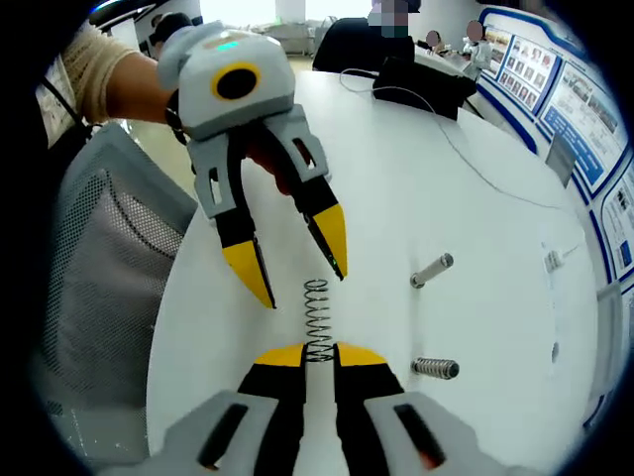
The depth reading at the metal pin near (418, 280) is 18 centimetres.
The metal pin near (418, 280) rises 6 centimetres from the work surface.
